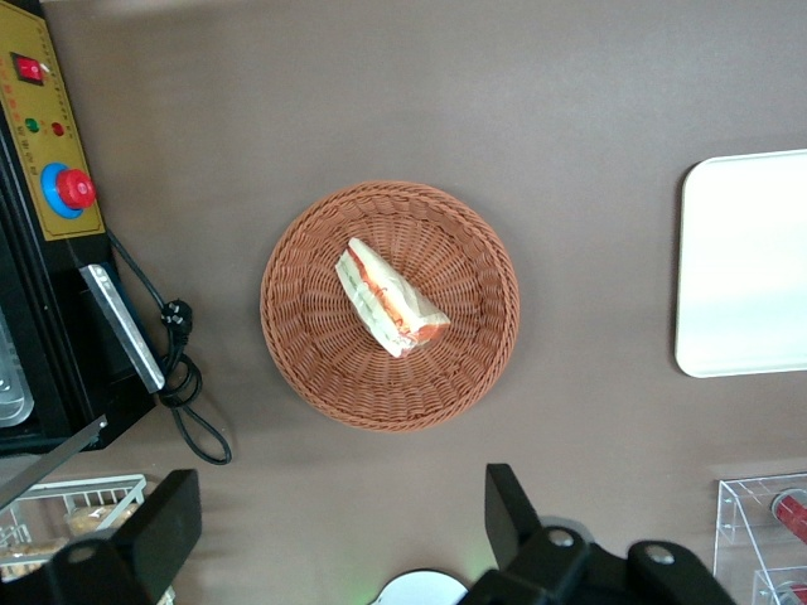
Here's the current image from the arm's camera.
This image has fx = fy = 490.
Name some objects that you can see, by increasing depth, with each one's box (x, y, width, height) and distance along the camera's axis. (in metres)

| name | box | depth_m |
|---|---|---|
| black toaster oven | [0, 0, 153, 455] | 0.484 |
| wrapped sandwich | [335, 238, 115, 120] | 0.495 |
| white tray | [676, 150, 131, 227] | 0.587 |
| brown wicker basket | [261, 182, 259, 249] | 0.601 |
| wrapped sandwich | [66, 503, 71, 33] | 0.659 |
| clear acrylic box | [714, 474, 93, 131] | 0.677 |
| white wire basket | [0, 475, 146, 107] | 0.696 |

